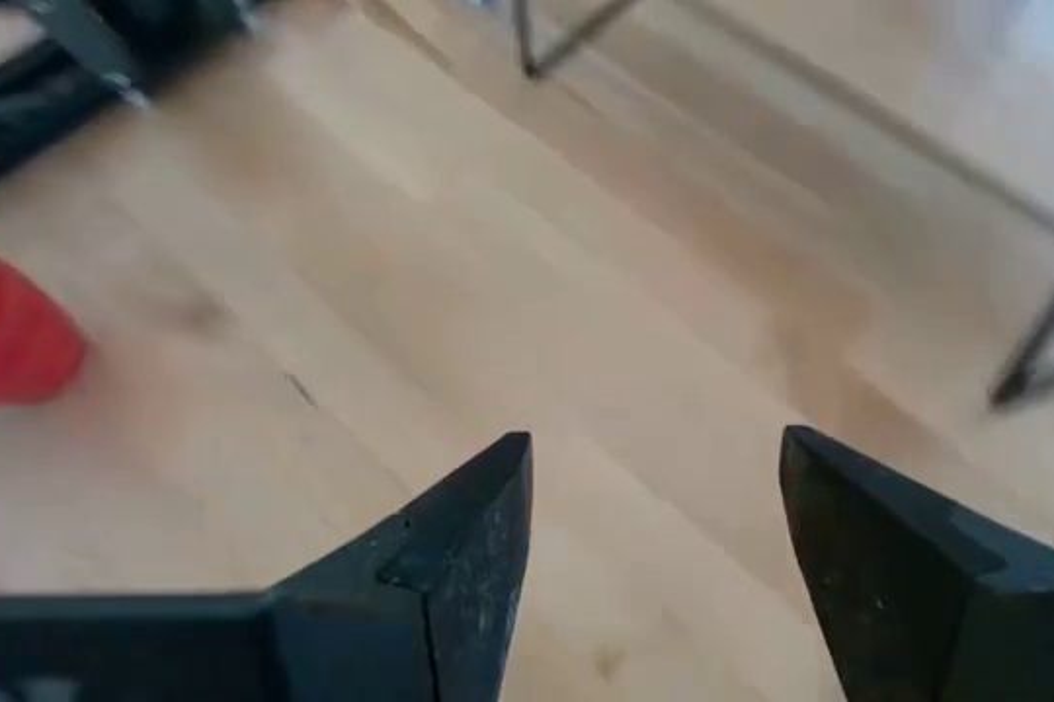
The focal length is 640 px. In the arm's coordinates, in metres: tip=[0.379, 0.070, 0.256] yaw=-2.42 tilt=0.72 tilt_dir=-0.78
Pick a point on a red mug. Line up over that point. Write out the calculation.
Red mug: at (14, 334)
Where the gripper would land: (651, 550)
Offset right in the picture ~ -0.346 m
Offset up in the picture ~ 0.109 m
Picture right, in the arm's axes = (cos(yaw), sin(yaw)) = (cos(-2.42), sin(-2.42)) = (-0.751, -0.661)
Picture up, in the arm's axes = (-sin(yaw), cos(yaw)) = (0.661, -0.751)
Move = offset right * picture right + offset up * picture up = -0.346 * (-0.751, -0.661) + 0.109 * (0.661, -0.751) = (0.332, 0.147) m
Target = tip + move = (0.379, 0.070) + (0.332, 0.147) = (0.711, 0.217) m
Distance to move = sqrt(0.332**2 + 0.147**2) = 0.363 m
Lined up to begin with (within 0.02 m)? 0.363 >= 0.02, so no
